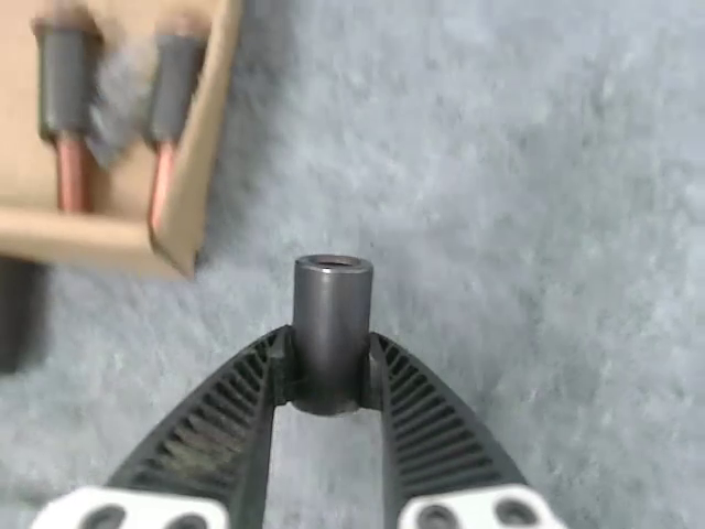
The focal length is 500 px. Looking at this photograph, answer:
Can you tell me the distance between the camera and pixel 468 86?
0.613 feet

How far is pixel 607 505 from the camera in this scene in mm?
149

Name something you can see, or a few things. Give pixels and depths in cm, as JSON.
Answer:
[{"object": "dark sleeve", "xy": [332, 314], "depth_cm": 11.4}]

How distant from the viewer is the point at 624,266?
0.169 m

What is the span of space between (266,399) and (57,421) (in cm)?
8.2

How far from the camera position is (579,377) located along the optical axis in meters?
0.158

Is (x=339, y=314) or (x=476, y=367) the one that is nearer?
(x=339, y=314)

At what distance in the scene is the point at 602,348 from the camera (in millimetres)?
161

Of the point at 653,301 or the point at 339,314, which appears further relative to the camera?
the point at 653,301

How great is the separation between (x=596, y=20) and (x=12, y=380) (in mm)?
245

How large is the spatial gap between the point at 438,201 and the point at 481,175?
0.019 metres

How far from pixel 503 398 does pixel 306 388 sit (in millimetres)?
69

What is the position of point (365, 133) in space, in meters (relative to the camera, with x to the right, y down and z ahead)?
(0.001, -0.047, 0.178)

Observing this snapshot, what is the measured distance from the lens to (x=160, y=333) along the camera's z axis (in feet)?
0.507

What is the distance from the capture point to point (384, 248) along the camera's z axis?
16.6 cm

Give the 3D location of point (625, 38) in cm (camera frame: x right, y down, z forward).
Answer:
(10.4, -9.1, 19.8)

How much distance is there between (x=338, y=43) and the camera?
0.188 m
